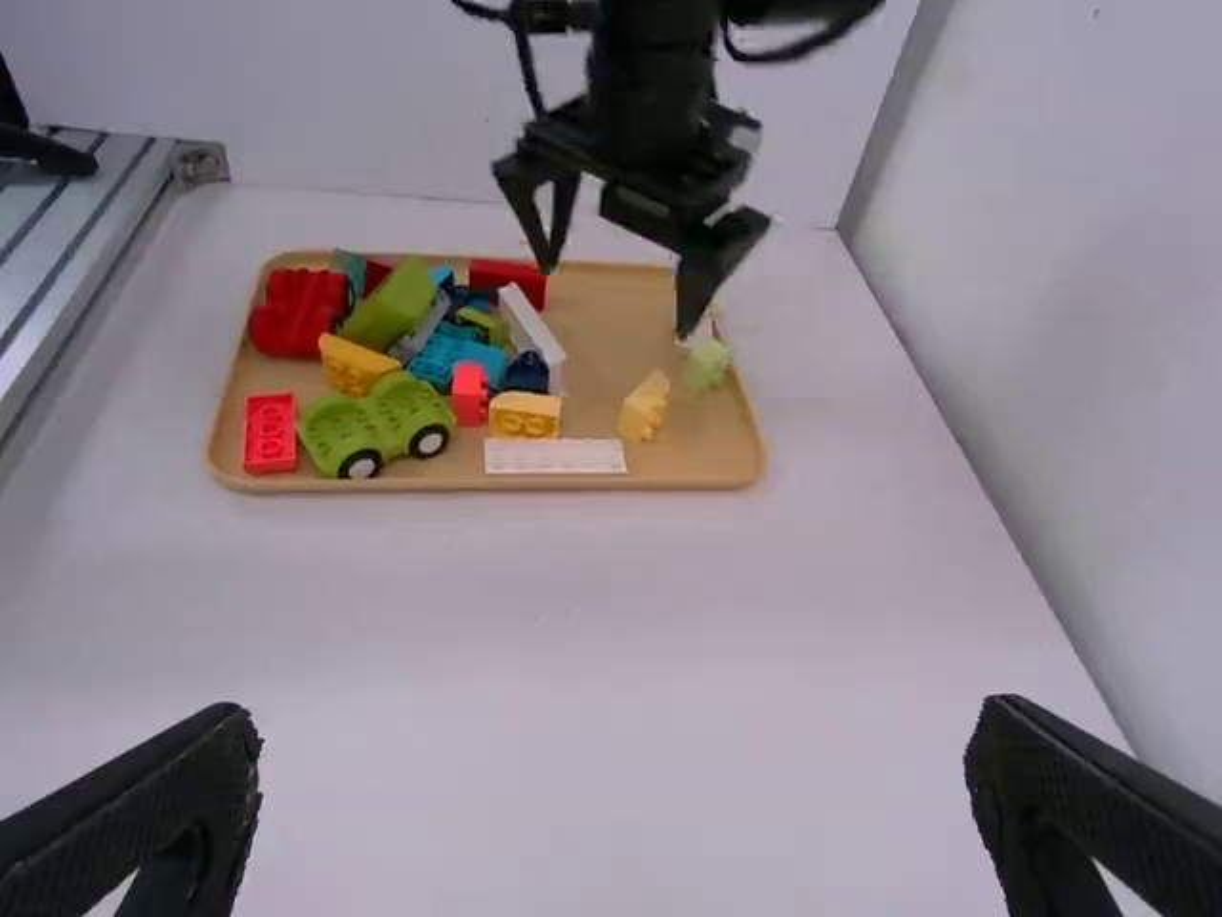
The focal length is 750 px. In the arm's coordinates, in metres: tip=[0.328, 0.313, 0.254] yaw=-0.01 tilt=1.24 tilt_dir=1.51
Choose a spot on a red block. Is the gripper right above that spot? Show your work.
Red block: pixel (270, 447)
Going straight down, the gripper lands: below the image
Offset right in the image ≈ -0.185 m
Offset up in the image ≈ 0.306 m
Image right, in the arm's axes = (cos(yaw), sin(yaw)) = (cos(-0.01), sin(-0.01)) = (1.000, -0.010)
Image up, in the arm's axes = (-sin(yaw), cos(yaw)) = (0.010, 1.000)
Move = offset right × image right + offset up × image up = -0.185 × (1.000, -0.010) + 0.306 × (0.010, 1.000) = (-0.182, 0.308) m
Goal = tip + move = (0.328, 0.313) + (-0.182, 0.308) = (0.146, 0.621) m
Distance to move = √((-0.182)² + 0.308²) = 0.358 m
Lined up (within 0.02 m)? 0.358 ≥ 0.02, so no
